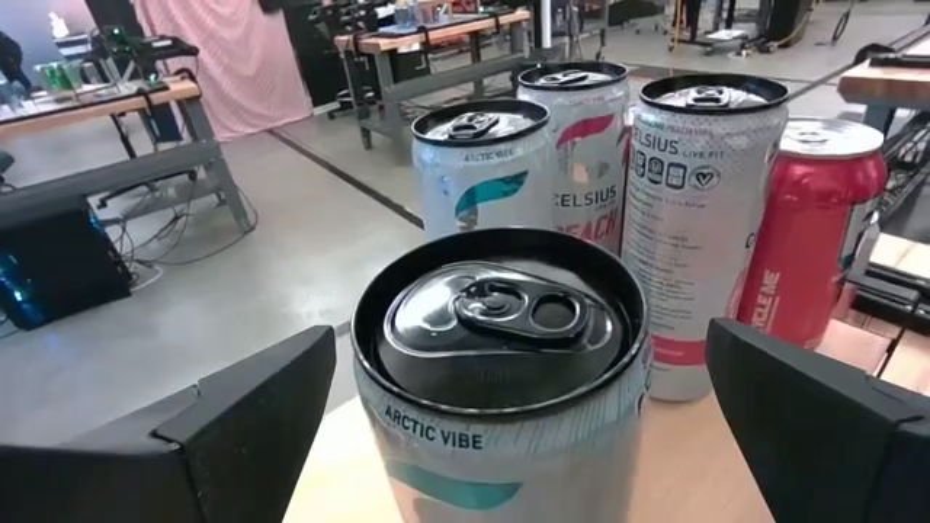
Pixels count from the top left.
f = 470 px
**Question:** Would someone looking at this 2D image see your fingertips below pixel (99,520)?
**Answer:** No.

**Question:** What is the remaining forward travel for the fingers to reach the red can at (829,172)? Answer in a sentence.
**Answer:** Looking down the gripper's axis, the fingertips are behind the red can at (829,172) by 4.3 inches.

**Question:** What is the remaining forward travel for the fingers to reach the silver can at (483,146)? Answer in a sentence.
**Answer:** Looking down the gripper's axis, the fingertips are behind the silver can at (483,146) by 2.8 inches.

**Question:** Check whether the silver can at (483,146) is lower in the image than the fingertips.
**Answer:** No.

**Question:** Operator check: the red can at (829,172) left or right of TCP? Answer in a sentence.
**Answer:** Relative to the gripper, the red can at (829,172) is on the right.

